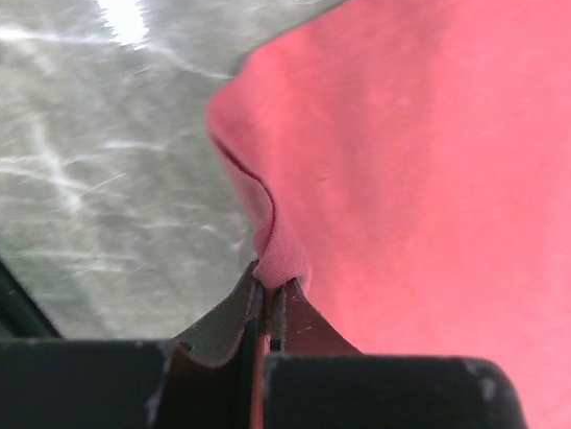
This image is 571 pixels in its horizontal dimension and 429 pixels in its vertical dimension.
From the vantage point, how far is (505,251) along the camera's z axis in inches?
9.76

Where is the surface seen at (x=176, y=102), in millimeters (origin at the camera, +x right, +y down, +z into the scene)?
(-48, -49, 182)

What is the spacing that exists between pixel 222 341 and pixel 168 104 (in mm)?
133

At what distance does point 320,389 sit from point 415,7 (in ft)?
0.592

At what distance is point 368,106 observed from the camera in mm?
190

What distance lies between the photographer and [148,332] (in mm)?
248

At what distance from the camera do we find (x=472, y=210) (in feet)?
0.749

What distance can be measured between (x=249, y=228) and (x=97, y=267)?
86 mm

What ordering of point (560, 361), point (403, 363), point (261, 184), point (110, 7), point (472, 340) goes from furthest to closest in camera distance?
point (560, 361), point (472, 340), point (261, 184), point (110, 7), point (403, 363)

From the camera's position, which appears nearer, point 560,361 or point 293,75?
point 293,75

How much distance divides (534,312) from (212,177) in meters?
0.241

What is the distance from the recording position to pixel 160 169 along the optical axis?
0.646 ft

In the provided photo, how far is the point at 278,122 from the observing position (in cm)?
18.9

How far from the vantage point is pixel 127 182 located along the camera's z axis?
7.80 inches

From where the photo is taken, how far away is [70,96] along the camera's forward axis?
17.6cm

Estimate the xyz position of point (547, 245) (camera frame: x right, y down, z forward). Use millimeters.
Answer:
(164, 20, 251)

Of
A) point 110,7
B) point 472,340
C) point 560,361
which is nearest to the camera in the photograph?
point 110,7

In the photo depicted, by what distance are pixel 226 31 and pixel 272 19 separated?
0.064 ft

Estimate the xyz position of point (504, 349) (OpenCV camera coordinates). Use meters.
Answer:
(0.164, 0.100, 0.297)

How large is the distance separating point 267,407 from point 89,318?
0.791 ft

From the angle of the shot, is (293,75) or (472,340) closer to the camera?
(293,75)

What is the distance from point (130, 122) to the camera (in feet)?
0.603

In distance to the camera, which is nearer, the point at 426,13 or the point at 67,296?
the point at 426,13
